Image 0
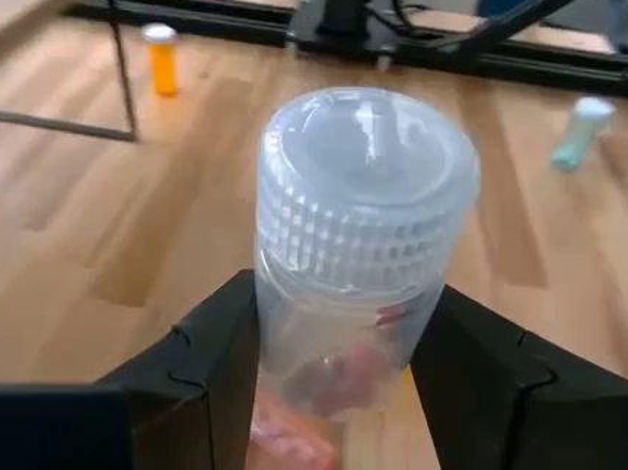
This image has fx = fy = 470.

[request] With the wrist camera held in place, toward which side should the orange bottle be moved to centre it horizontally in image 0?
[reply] right
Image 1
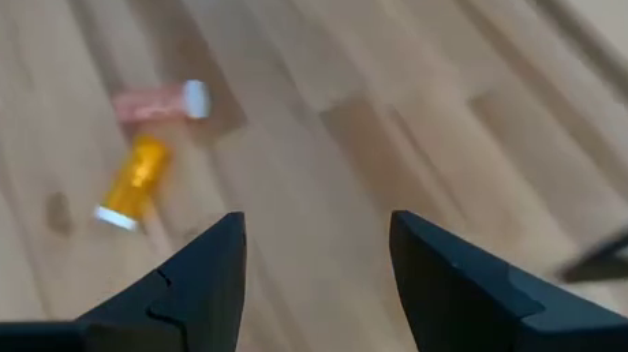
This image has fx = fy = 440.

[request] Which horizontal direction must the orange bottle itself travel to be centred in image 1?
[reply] right
